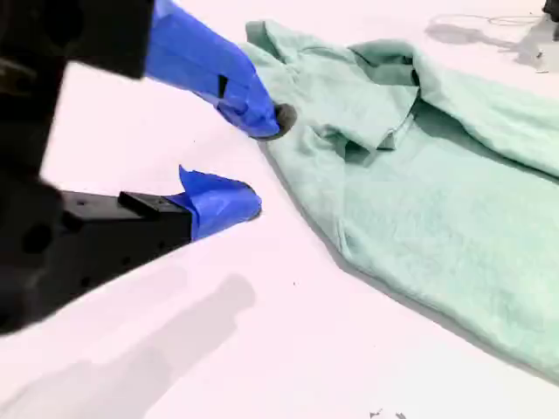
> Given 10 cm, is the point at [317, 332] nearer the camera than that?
No
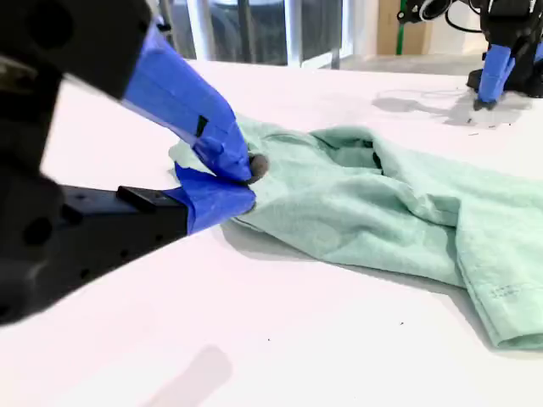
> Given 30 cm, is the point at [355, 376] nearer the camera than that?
Yes
